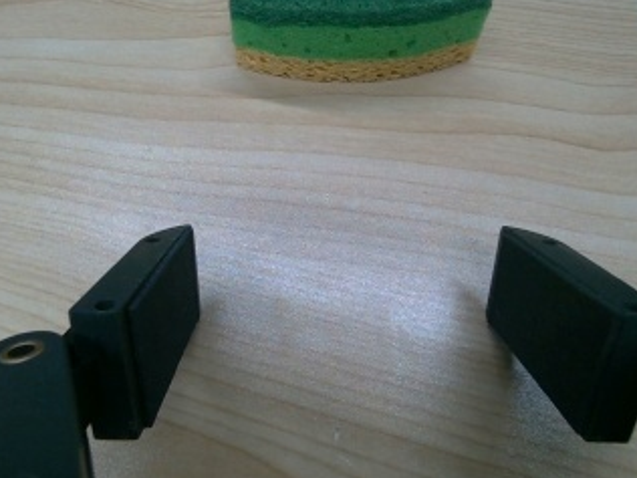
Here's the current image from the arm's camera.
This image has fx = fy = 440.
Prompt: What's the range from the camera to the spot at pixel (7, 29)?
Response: 15.3 centimeters

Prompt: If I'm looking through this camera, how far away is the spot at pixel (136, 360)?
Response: 6.5 centimeters

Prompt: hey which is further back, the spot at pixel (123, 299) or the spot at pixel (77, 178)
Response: The spot at pixel (77, 178)

